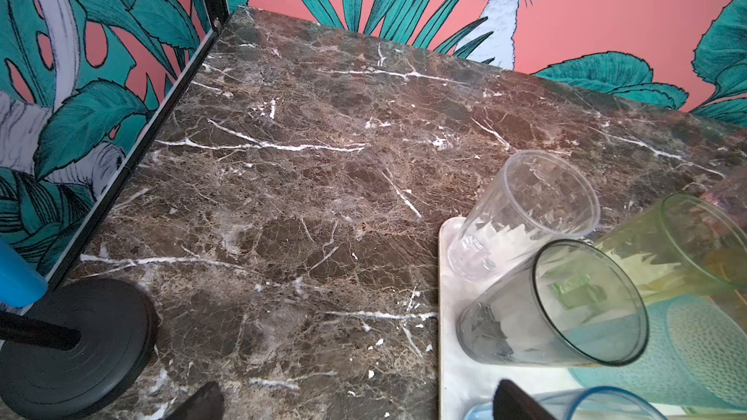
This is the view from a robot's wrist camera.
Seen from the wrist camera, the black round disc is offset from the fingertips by 0.25m to the left.
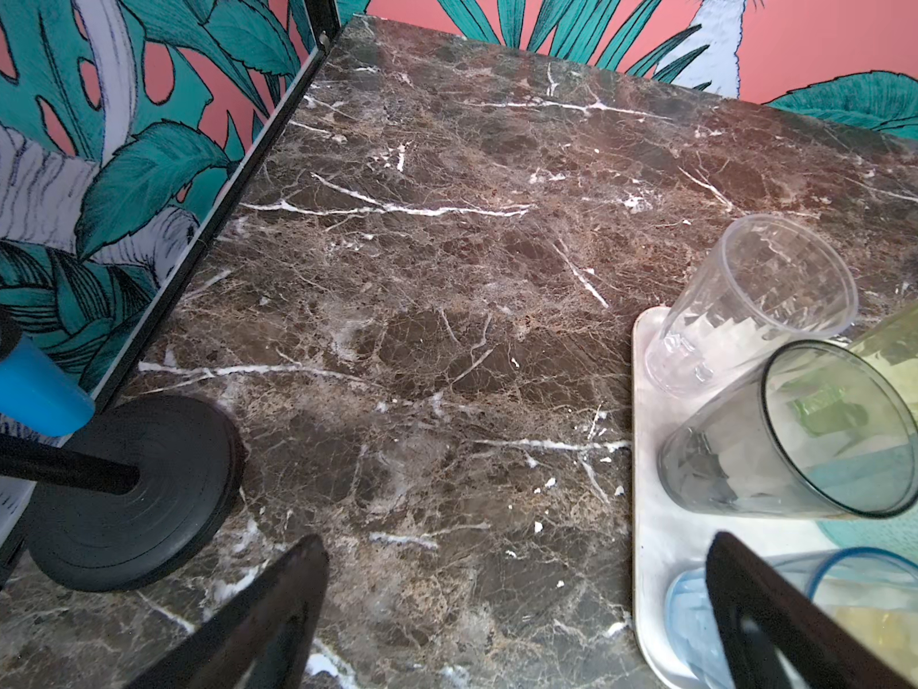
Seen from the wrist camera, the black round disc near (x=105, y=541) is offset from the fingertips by 0.25m to the left.
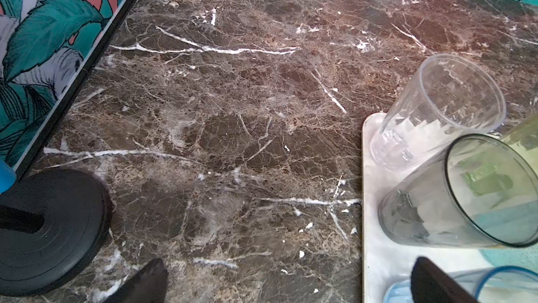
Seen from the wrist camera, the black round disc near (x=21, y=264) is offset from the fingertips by 0.25m to the left.
